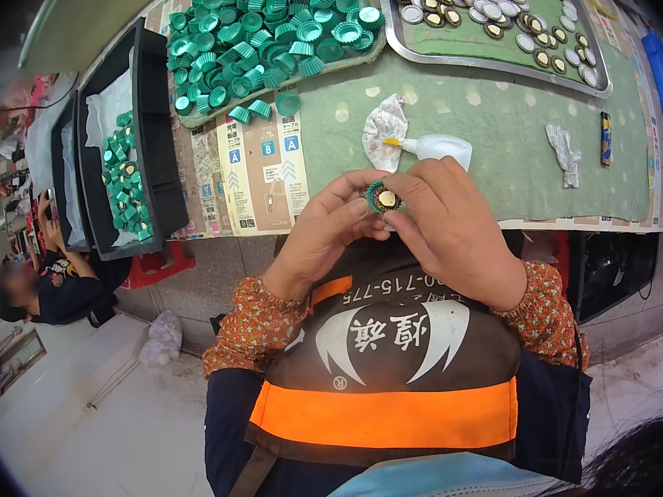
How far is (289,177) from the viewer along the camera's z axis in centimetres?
33.3

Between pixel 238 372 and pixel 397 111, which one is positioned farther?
pixel 238 372

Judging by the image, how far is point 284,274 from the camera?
27.7 cm

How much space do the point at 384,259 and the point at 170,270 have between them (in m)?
1.322

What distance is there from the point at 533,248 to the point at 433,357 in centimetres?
112.4

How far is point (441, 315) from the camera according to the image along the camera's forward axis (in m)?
0.223

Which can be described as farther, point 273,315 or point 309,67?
point 273,315

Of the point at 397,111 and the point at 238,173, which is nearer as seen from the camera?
the point at 397,111

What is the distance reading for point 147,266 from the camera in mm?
1545

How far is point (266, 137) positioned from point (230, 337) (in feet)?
0.953

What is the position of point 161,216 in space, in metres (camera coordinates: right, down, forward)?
(-0.265, -0.050, 0.332)

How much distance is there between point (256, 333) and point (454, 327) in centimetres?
24.4

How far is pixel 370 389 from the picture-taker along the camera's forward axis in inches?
8.62

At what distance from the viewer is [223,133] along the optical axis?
1.105ft

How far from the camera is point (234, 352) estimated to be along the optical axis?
333 millimetres

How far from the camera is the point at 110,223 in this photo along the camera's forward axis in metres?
0.444

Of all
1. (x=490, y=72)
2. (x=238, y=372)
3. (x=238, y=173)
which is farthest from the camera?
(x=238, y=173)

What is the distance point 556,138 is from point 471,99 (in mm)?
128

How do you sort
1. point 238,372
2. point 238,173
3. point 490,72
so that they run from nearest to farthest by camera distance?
1. point 490,72
2. point 238,372
3. point 238,173

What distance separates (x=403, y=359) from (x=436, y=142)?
230 mm

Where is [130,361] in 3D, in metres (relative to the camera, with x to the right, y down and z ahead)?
(-1.512, 0.845, 1.326)

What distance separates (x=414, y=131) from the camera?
0.889 ft

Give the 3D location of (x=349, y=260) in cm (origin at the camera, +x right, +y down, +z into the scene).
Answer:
(2.8, 1.9, 40.1)
